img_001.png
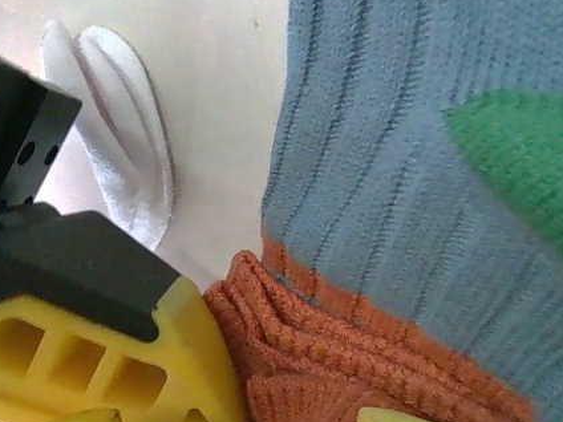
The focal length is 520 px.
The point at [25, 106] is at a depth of 4.6 inches.
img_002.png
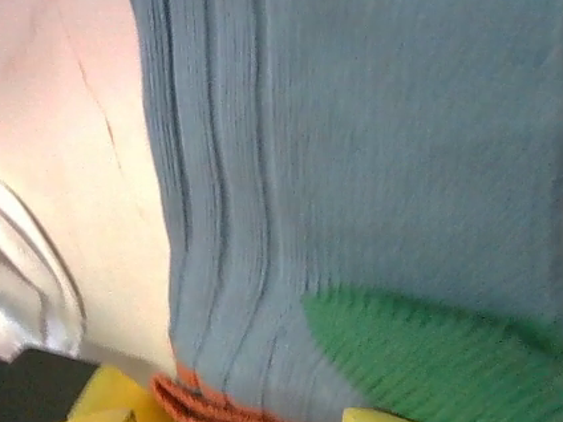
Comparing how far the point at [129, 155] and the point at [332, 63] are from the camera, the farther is the point at [129, 155].
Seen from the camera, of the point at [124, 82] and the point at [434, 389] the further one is the point at [124, 82].
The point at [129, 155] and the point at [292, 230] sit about 2.0 inches from each other.
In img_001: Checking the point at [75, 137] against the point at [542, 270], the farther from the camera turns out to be the point at [75, 137].
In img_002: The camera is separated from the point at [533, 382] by 3.2 inches.
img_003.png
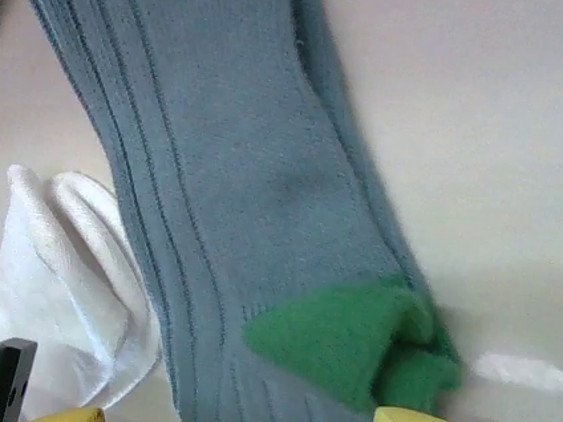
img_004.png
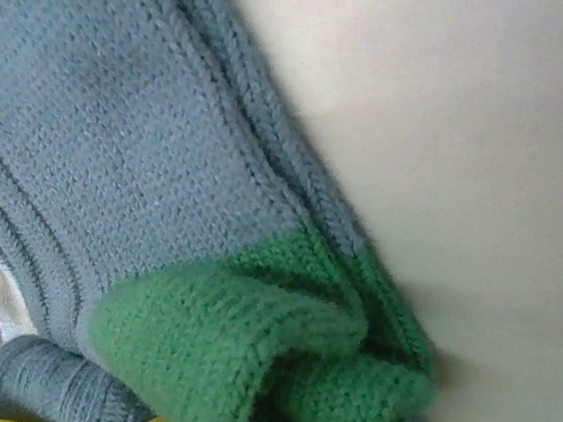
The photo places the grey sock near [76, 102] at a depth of 3.3 inches.
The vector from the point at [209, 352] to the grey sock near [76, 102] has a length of 1.8 inches.
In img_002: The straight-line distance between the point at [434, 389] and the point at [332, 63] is 2.3 inches.
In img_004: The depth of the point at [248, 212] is 2.9 inches.
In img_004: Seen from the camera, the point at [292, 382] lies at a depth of 2.7 inches.
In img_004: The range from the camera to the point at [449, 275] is 2.5 inches.
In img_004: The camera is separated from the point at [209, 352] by 2.6 inches.
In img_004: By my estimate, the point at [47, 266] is 4.4 inches from the camera.
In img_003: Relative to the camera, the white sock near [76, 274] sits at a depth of 6.6 inches.
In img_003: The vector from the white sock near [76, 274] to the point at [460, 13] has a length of 5.3 inches.
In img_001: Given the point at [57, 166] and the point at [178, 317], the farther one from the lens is the point at [57, 166].
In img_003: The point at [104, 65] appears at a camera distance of 6.3 inches.
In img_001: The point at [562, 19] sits 3.2 inches from the camera.
